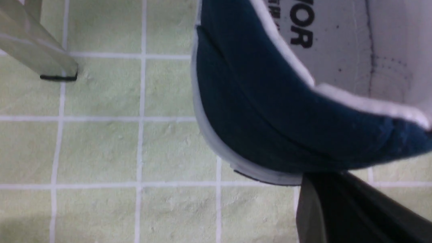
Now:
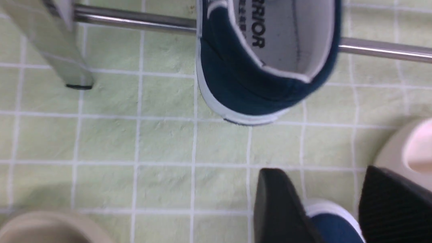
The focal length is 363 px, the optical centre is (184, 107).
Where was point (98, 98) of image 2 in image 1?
[86, 94]
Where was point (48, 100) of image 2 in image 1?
[17, 99]
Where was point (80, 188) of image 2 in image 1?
[63, 222]
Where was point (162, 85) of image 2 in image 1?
[173, 74]
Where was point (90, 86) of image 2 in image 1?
[75, 77]
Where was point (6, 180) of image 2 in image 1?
out of view
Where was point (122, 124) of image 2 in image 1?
[119, 130]
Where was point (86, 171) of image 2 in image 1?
[70, 196]
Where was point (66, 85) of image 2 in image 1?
[41, 76]
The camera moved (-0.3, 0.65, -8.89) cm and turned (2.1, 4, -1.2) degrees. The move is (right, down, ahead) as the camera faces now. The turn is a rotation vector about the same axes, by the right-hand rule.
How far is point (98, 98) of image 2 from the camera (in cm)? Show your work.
In image 1: (86, 94)
Lens distortion: small
Corrected for the turn = (86, 94) rotated by (-2.1, -4, 1.2) degrees = (58, 105)
Parallax in x = 58 - 98 = -40 px
Pixels from centre = 58 - 184 = -126 px
Depth = (focal length * move right - pixels from centre * move ahead) / parallax = (363 * (-0.3) - (-126) * (-8.89)) / (-40) = (-108.9 - 1120.14) / (-40) = -1229.04 / (-40) = 30.7 cm
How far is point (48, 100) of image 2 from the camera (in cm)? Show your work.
In image 1: (17, 99)
Lens distortion: small
Corrected for the turn = (17, 99) rotated by (-2.1, -4, 1.2) degrees = (-15, 108)
Parallax in x = -15 - 48 = -63 px
Pixels from centre = -15 - 184 = -199 px
Depth = (focal length * move right - pixels from centre * move ahead) / parallax = (363 * (-0.3) - (-199) * (-8.89)) / (-63) = (-108.9 - 1769.11) / (-63) = -1878.01 / (-63) = 29.8 cm
